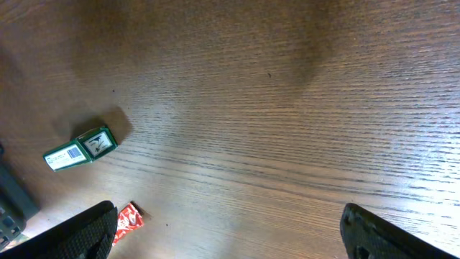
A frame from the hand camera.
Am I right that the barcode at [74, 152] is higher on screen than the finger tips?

Yes.

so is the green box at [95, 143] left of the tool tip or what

Yes

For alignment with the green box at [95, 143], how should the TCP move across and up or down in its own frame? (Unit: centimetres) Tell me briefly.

You'd move 13.0 cm left and 3.6 cm down.

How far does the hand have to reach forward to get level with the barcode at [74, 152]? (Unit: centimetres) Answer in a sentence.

The barcode at [74, 152] lies ahead of the gripper tips, along the gripper axis, by 12.2 cm.

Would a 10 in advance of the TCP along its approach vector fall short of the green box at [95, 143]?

No

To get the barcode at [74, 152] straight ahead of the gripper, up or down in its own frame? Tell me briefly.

Move the gripper down.

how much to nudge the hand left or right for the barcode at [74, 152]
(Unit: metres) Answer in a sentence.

The left/right displacement of the barcode at [74, 152] relative to the tool tip is 0.150 m left.

